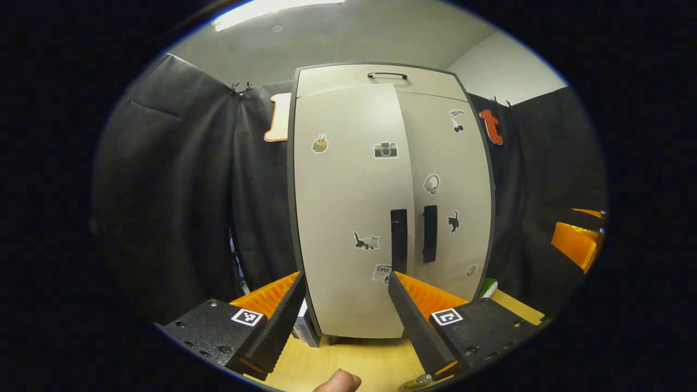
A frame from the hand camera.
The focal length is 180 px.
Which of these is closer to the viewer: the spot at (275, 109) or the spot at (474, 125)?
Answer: The spot at (474, 125) is nearer the lens.
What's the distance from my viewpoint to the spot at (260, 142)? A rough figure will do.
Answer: Roughly 0.70 meters.
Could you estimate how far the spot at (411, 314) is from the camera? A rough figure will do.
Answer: About 0.08 meters.
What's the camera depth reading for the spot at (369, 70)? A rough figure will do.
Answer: I'd say 0.37 meters.
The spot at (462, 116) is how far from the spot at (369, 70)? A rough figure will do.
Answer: Just about 0.30 meters.
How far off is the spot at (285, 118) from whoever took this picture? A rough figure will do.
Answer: 0.68 meters, roughly.
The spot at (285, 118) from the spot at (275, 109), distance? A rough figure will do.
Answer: About 0.09 meters, straight-line.
